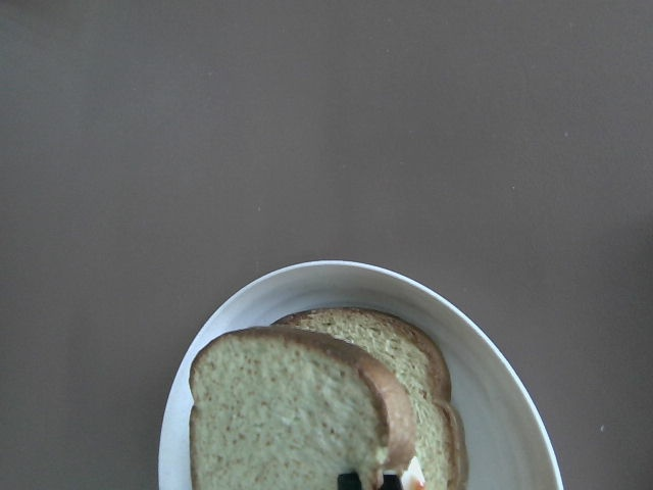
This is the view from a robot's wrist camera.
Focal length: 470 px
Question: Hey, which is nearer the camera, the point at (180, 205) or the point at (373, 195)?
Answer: The point at (373, 195).

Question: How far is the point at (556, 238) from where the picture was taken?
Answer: ~204 millimeters.

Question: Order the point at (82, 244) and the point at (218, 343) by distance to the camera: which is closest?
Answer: The point at (218, 343).

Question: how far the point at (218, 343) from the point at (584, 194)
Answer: ~163 millimeters.

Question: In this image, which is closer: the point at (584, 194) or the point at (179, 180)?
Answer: The point at (584, 194).

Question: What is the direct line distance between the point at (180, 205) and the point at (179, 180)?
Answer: ~18 millimeters.

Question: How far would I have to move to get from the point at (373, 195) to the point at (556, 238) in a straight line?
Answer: ~90 millimeters.

